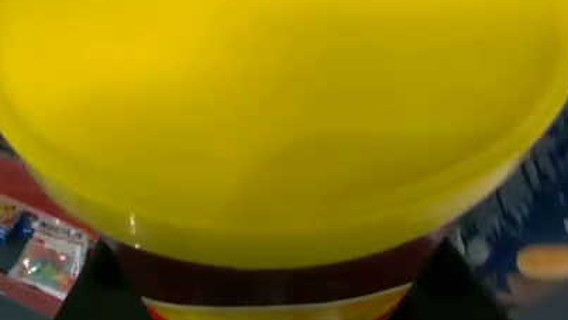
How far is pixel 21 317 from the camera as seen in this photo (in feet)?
3.391

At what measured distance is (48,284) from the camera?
27.46 inches

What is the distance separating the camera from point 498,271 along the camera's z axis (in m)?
0.287

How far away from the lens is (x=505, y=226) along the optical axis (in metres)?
0.271

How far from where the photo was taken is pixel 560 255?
10.18 inches

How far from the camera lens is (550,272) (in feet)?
0.884

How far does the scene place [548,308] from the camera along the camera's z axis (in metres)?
0.338

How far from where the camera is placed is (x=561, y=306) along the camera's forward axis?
339 millimetres
